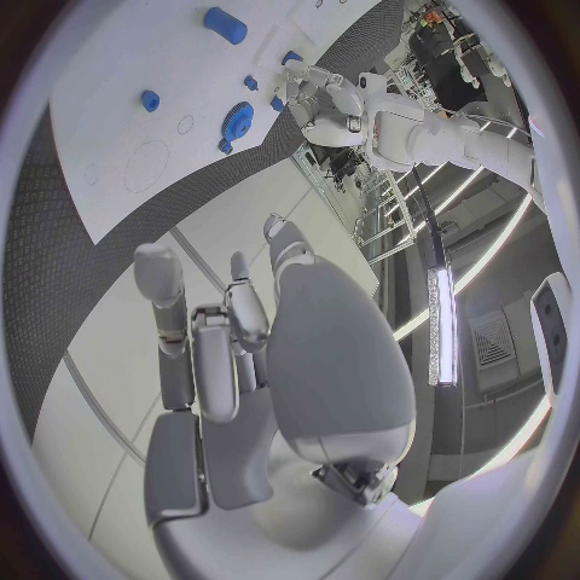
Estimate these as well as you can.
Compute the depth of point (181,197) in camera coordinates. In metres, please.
0.29 m.
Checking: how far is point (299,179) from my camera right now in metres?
1.28 m.
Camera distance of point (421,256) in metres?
2.41 m.
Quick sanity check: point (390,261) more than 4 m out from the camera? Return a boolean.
False
